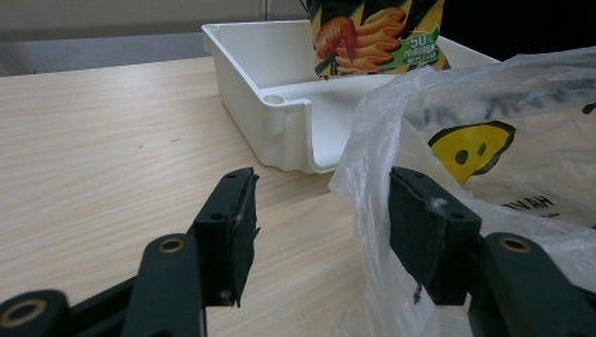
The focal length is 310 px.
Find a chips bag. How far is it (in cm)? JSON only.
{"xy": [376, 35], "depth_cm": 33.0}
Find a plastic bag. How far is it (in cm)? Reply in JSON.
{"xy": [530, 93], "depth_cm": 19.7}
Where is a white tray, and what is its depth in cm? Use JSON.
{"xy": [290, 108], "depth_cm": 22.5}
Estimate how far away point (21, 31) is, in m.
1.197
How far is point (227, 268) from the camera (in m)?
0.074
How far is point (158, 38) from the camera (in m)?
2.074
